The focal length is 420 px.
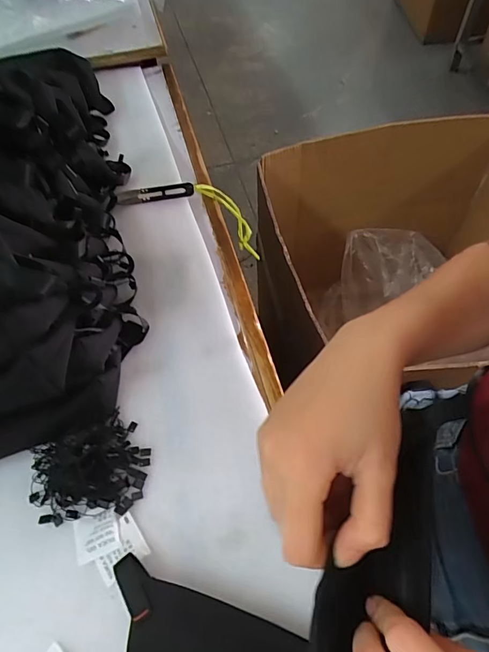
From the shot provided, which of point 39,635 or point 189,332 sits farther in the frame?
point 189,332

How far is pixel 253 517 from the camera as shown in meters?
0.370

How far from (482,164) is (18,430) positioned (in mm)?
1149

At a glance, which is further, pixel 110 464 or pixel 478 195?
pixel 478 195

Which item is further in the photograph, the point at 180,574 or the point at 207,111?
the point at 207,111

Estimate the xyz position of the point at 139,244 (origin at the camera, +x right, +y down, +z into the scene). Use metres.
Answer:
(-0.126, -0.098, 0.509)

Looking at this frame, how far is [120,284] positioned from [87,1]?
52.6 cm

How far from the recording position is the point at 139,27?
75.4 cm

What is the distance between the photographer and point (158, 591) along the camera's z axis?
1.071 feet

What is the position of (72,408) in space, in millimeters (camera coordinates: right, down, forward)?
(-160, 77, 394)

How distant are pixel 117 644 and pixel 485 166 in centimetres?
119.5

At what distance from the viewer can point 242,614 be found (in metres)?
0.322

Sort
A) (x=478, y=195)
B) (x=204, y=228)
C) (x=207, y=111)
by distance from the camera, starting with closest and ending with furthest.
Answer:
1. (x=204, y=228)
2. (x=478, y=195)
3. (x=207, y=111)

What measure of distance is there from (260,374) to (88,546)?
0.721 ft

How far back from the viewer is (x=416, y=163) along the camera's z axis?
1.014m

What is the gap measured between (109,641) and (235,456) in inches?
6.76

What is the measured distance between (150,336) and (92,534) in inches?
7.79

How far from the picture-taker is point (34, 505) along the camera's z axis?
38.3cm

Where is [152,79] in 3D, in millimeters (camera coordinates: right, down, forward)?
(-158, -421, 725)

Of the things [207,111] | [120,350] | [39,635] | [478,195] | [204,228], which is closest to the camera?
[39,635]

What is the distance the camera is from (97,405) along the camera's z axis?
1.338 ft

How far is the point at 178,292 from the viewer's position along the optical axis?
0.494 meters

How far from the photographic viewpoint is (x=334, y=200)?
105.1 cm
